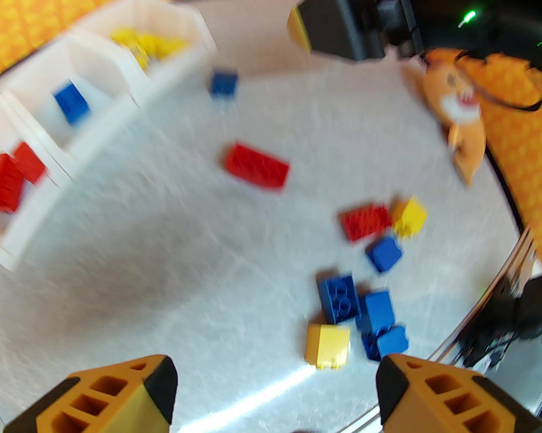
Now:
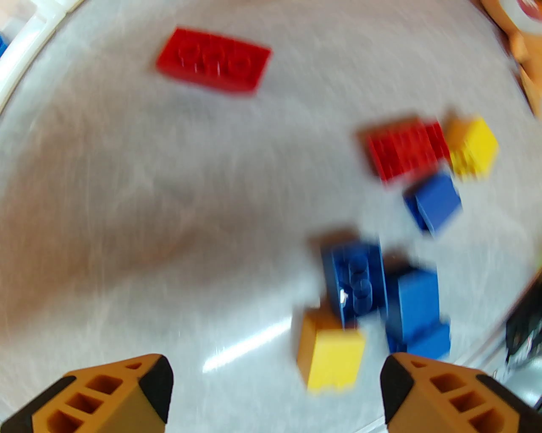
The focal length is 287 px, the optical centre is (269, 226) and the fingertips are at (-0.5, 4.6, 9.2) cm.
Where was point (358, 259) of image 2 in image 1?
[341, 285]
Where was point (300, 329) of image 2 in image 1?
[307, 332]
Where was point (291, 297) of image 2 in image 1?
[300, 310]
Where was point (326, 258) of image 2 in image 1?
[320, 287]
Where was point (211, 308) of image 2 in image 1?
[251, 318]
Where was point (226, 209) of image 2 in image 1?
[262, 257]
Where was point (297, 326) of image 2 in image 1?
[305, 330]
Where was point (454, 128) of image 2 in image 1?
[398, 206]
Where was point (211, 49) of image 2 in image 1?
[256, 159]
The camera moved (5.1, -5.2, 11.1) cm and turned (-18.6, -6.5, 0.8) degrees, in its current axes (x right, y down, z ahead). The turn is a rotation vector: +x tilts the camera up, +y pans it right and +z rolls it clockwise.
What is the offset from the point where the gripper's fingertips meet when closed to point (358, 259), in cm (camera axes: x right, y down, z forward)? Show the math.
Match in image 1: (341, 285)
Lens distortion: small
Without the rotation = (341, 285) rotated by (18.6, 6.5, -0.8) degrees = (376, 190)
Disparity in y = 190 - 259 = -69 px
Pixels from centre = 190 - 226 = -36 px
Depth = (focal length · move down - pixels from centre · move ahead) / disparity = (287 · (-5.2) - (-36) · 11.1) / (-69) = (-1492.4 - (-399.6)) / (-69) = -1092.8 / (-69) = 15.8 cm
Right of the camera ≈ 5.1 cm
Down from the camera ≈ 1.9 cm
From the fingertips = (right, down, depth) - fingertips = (5.1, 1.9, 15.8) - (-0.5, 4.6, 9.2) = (5.6, -2.7, 6.6) cm
If I closed now, would that point be between the fingertips? no
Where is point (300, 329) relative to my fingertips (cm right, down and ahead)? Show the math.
Match in image 1: (307, 332)
Lens distortion: small
Without the rotation = (307, 332) rotated by (18.6, 6.5, -0.8) degrees = (338, 235)
Disparity in y = 235 - 329 = -94 px
Pixels from centre = 235 - 226 = 9 px
Depth = (focal length · move down - pixels from centre · move ahead) / disparity = (287 · (-5.2) - 9 · 11.1) / (-94) = (-1492.4 - 99.9) / (-94) = -1592.3 / (-94) = 16.9 cm
Right of the camera ≈ 1.9 cm
Down from the camera ≈ 6.4 cm
From the fingertips = (right, down, depth) - fingertips = (1.9, 6.4, 16.9) - (-0.5, 4.6, 9.2) = (2.4, 1.8, 7.7) cm
If I closed now, would that point be between the fingertips? no
